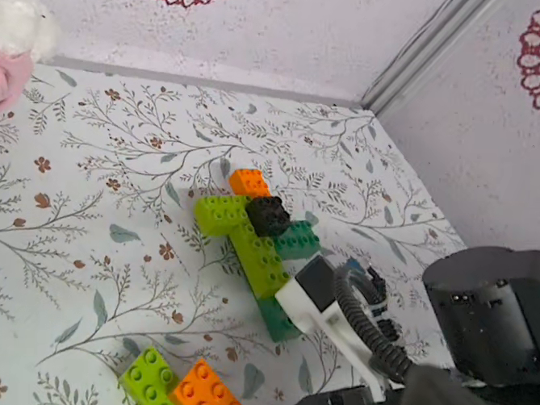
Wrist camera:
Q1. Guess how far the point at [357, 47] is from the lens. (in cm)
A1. 87.5 cm

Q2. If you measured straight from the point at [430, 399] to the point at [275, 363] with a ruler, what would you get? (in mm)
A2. 449 mm

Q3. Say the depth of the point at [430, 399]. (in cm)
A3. 10.2 cm

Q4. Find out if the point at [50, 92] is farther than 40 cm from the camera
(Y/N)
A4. Y

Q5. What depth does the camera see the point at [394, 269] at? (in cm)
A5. 73.5 cm

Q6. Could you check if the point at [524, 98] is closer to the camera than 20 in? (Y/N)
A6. N

